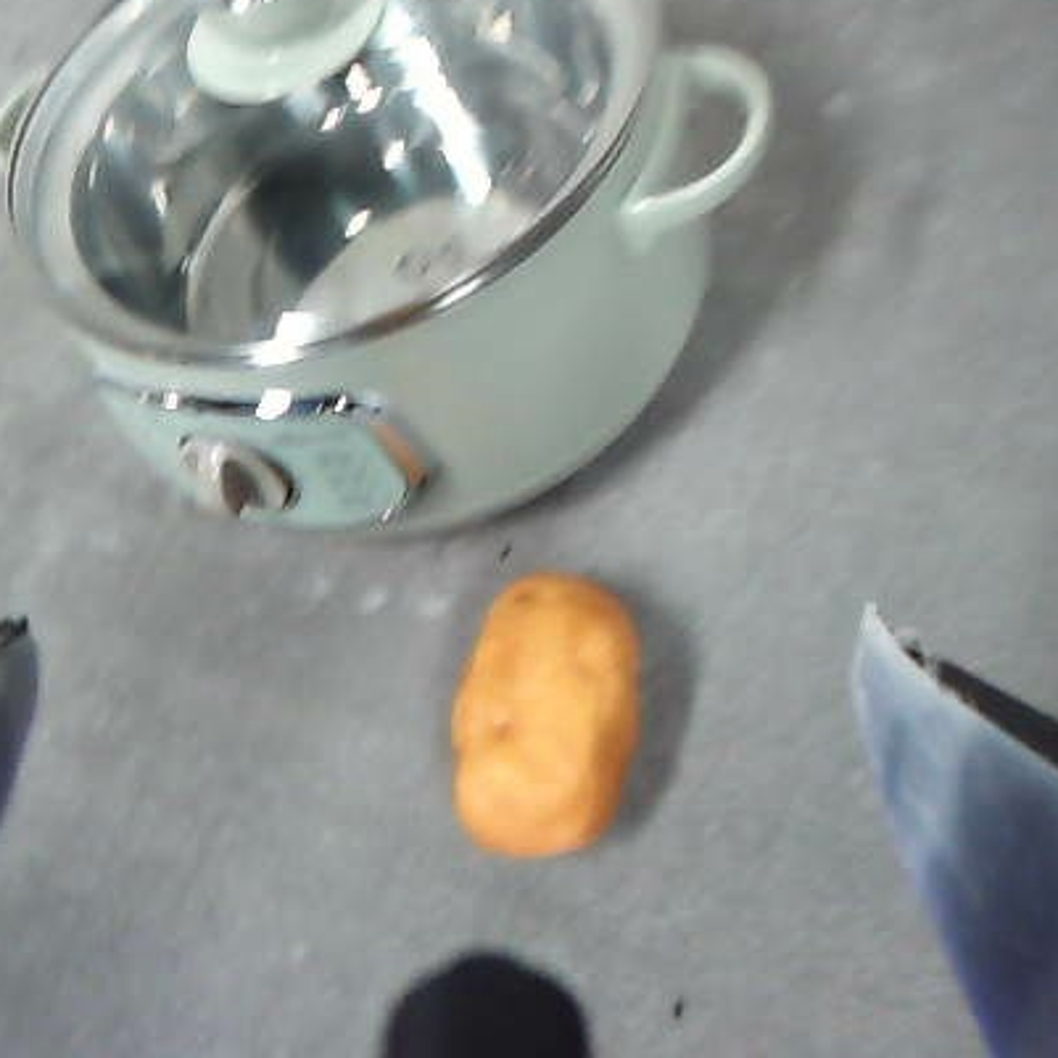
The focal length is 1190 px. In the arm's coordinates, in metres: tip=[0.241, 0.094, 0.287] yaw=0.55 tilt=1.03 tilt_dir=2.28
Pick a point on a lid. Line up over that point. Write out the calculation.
Lid: at (283, 188)
Where the gripper would land: below the picture
Gap right in the picture ≈ -0.140 m
Gap up in the picture ≈ 0.337 m
Picture right, in the arm's axes = (cos(yaw), sin(yaw)) = (cos(0.55), sin(0.55)) = (0.853, 0.523)
Picture up, in the arm's axes = (-sin(yaw), cos(yaw)) = (-0.523, 0.853)
Move = gap right × picture right + gap up × picture up = -0.140 × (0.853, 0.523) + 0.337 × (-0.523, 0.853) = (-0.296, 0.214) m
Target = tip + move = (0.241, 0.094) + (-0.296, 0.214) = (-0.055, 0.308) m
Length of the move = √((-0.296)² + 0.214²) = 0.365 m
Lined up to begin with (within 0.02 m)? 0.365 ≥ 0.02, so no
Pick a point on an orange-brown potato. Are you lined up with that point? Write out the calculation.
Orange-brown potato: at (547, 700)
Where the gripper would land: below the picture
Gap right in the picture ≈ -0.035 m
Gap up in the picture ≈ 0.098 m
Picture right, in the arm's axes = (cos(yaw), sin(yaw)) = (cos(0.55), sin(0.55)) = (0.853, 0.523)
Picture up, in the arm's axes = (-sin(yaw), cos(yaw)) = (-0.523, 0.853)
Move = gap right × picture right + gap up × picture up = -0.035 × (0.853, 0.523) + 0.098 × (-0.523, 0.853) = (-0.081, 0.065) m
Target = tip + move = (0.241, 0.094) + (-0.081, 0.065) = (0.160, 0.159) m
Length of the move = √((-0.081)² + 0.065²) = 0.104 m
Lined up (within 0.02 m)? 0.104 ≥ 0.02, so no
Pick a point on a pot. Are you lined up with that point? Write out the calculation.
Pot: at (360, 233)
Where the gripper would land: below the picture
Gap right in the picture ≈ -0.115 m
Gap up in the picture ≈ 0.335 m
Picture right, in the arm's axes = (cos(yaw), sin(yaw)) = (cos(0.55), sin(0.55)) = (0.853, 0.523)
Picture up, in the arm's axes = (-sin(yaw), cos(yaw)) = (-0.523, 0.853)
Move = gap right × picture right + gap up × picture up = -0.115 × (0.853, 0.523) + 0.335 × (-0.523, 0.853) = (-0.273, 0.226) m
Target = tip + move = (0.241, 0.094) + (-0.273, 0.226) = (-0.032, 0.320) m
Length of the move = √((-0.273)² + 0.226²) = 0.354 m
Lined up (within 0.02 m)? 0.354 ≥ 0.02, so no
